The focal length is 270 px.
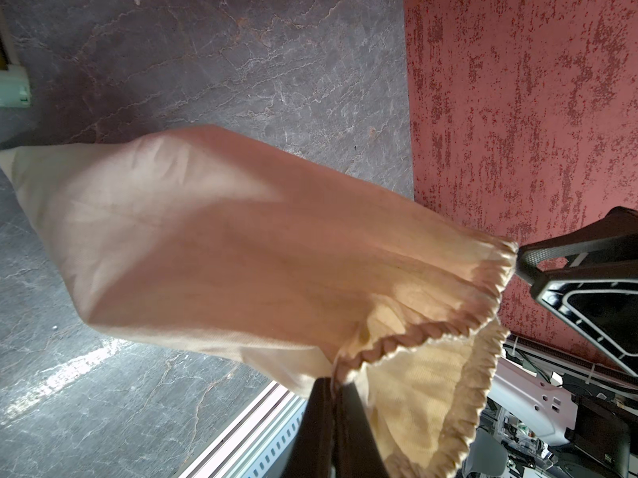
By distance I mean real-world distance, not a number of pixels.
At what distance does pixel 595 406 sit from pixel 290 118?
1.722 ft

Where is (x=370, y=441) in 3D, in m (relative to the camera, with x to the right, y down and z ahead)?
(0.013, 0.046, 0.065)

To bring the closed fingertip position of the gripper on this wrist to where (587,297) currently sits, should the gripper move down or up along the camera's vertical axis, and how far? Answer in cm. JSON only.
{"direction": "up", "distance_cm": 2.0}

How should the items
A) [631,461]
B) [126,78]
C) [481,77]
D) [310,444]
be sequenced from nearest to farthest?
[310,444]
[126,78]
[631,461]
[481,77]

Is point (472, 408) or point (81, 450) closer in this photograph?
point (472, 408)

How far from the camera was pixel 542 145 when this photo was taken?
47.6cm

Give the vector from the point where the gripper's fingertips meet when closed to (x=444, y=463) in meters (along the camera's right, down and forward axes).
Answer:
(0.047, 0.038, 0.014)

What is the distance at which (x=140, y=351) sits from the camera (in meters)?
0.279

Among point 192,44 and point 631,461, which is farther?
point 631,461

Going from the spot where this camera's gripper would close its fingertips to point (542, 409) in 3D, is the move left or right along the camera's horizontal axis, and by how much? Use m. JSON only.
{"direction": "right", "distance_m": 0.289}

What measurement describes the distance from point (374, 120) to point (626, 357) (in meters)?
0.434

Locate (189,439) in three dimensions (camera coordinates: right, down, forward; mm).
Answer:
(-153, 224, 331)

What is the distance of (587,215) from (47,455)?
2.614 feet

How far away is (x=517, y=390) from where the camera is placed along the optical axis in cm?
35.2

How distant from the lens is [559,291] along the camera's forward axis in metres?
0.131

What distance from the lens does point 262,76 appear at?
318 millimetres

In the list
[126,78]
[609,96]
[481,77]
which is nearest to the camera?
[126,78]

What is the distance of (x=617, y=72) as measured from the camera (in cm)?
37.8

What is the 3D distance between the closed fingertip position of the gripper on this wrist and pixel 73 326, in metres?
0.256

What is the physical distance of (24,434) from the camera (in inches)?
9.05

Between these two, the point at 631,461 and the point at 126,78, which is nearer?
the point at 126,78

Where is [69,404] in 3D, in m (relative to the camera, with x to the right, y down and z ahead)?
(-0.215, 0.134, 0.246)

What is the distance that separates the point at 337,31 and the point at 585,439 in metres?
0.594

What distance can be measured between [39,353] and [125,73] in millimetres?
224

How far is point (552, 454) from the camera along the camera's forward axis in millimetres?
319

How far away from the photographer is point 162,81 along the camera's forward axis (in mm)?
252

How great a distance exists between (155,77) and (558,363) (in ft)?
2.930
